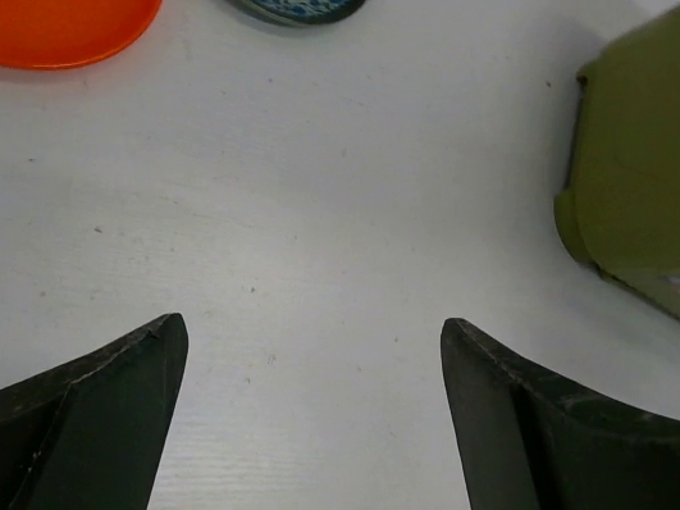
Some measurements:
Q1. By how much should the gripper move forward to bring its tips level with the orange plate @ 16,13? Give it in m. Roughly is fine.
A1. ~0.18 metres

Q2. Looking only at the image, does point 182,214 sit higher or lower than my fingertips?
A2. higher

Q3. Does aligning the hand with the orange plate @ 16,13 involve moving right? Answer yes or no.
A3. no

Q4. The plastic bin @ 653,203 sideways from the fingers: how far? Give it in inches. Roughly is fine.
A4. right: 10 inches

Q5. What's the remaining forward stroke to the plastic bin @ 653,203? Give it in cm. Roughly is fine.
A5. ~20 centimetres

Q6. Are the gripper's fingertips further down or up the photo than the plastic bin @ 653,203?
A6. down

